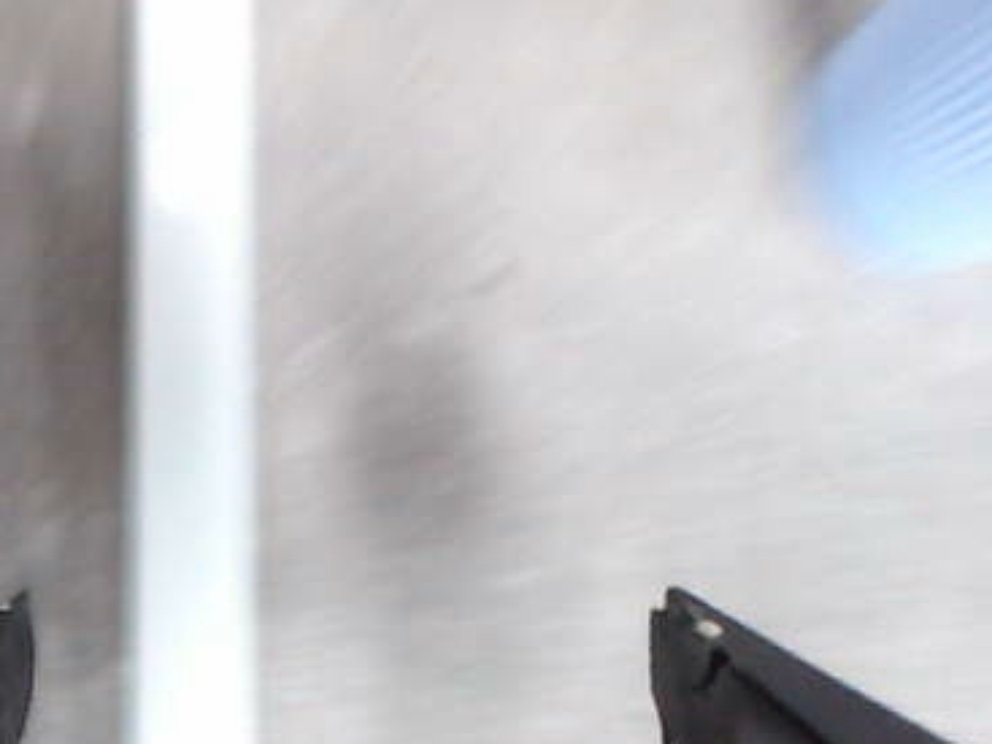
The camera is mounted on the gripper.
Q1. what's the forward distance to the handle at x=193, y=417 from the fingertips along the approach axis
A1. 0.081 m

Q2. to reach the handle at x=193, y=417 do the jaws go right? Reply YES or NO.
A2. NO

